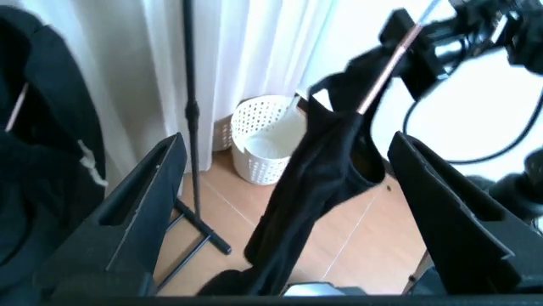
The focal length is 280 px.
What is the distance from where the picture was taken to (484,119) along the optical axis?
1183mm

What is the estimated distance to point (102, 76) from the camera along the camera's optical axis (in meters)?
0.658

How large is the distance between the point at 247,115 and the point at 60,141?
104.6 centimetres

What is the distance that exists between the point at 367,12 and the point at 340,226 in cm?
103.9

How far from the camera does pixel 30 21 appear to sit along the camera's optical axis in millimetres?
372

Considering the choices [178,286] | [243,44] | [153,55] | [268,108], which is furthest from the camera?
[268,108]

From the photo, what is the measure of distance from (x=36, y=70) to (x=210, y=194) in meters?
1.105

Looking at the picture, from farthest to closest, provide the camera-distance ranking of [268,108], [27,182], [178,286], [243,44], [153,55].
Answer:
1. [268,108]
2. [178,286]
3. [243,44]
4. [153,55]
5. [27,182]

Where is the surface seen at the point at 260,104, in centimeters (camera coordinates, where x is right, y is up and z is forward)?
(-4.1, 24.9, 140.1)

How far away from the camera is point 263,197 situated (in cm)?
145.6

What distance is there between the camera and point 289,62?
138.2 centimetres

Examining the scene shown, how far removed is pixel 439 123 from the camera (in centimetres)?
131.6

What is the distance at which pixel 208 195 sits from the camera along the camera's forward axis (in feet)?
4.635

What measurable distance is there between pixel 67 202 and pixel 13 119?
0.130m

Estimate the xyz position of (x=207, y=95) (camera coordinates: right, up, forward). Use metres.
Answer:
(-0.225, 0.211, 1.009)

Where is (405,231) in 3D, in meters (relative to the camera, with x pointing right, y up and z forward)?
(0.752, -0.429, 1.510)

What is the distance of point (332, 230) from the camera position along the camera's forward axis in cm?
143.3

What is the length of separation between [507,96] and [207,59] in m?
1.158

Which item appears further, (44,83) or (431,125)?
(431,125)

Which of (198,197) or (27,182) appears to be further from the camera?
(198,197)

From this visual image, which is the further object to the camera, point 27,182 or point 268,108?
point 268,108

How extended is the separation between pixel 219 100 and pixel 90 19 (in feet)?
1.727

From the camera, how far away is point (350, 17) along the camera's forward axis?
1276 mm
